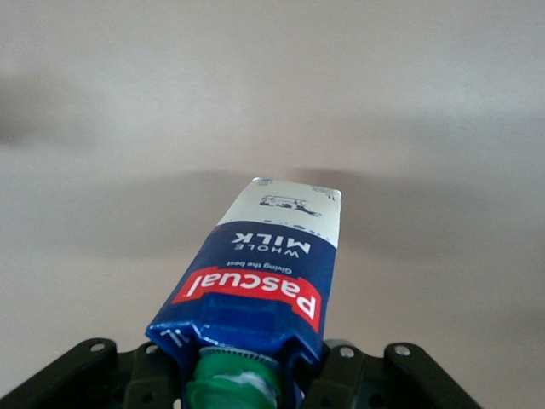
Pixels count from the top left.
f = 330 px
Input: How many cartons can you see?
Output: Just one.
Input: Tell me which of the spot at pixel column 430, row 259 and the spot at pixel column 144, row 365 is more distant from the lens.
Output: the spot at pixel column 430, row 259
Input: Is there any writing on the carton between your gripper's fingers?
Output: Yes, the carton has writing printed on it.
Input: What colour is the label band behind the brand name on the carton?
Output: The band behind the brand name is red.
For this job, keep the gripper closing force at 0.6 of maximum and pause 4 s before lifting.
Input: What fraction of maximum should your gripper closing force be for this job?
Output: 0.6 of maximum
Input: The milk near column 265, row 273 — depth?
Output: 0.123 meters
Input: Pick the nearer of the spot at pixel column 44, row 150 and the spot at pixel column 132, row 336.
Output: the spot at pixel column 44, row 150
